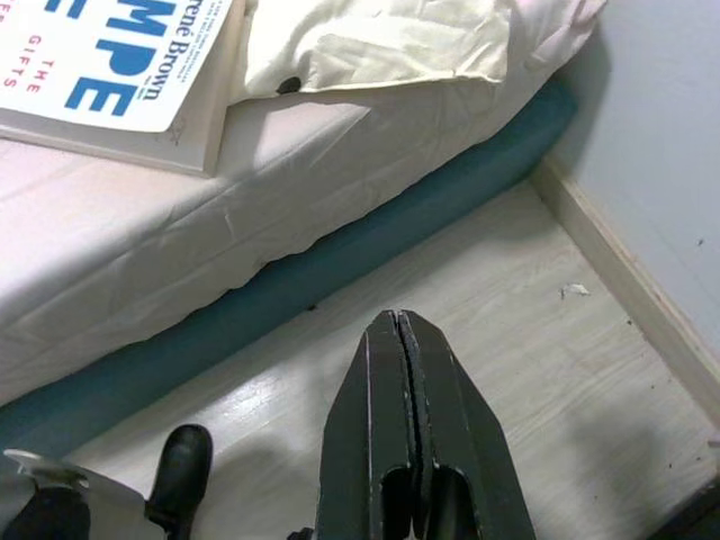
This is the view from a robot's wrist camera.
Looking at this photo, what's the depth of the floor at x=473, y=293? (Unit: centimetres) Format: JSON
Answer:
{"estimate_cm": 72.4}
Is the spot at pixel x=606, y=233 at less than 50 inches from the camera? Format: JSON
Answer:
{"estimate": true}
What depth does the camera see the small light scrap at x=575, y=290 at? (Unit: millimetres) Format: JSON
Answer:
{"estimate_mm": 720}
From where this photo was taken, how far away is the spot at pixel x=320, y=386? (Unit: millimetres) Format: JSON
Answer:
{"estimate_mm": 684}
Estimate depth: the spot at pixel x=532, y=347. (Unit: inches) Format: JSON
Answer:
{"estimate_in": 27.5}
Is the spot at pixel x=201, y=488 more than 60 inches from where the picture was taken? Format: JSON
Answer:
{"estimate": false}
